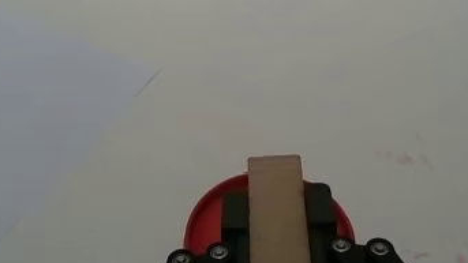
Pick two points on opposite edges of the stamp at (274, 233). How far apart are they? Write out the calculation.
Real span ≈ 1.6 cm
Opposite edges: (250, 235), (307, 232)
Apparent span = √((307 − 250)² + (235 − 232)²) = 57 px
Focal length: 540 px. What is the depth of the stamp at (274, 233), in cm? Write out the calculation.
Depth = focal length × real span / apparent span = 540 × 1.6 / 57 = 15.2 cm
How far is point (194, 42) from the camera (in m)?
0.30
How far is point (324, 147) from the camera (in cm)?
25.4
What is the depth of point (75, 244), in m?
0.21
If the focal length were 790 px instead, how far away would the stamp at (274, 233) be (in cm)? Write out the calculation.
Depth = focal length × real span / apparent span = 790 × 1.6 / 57 = 22.2 cm
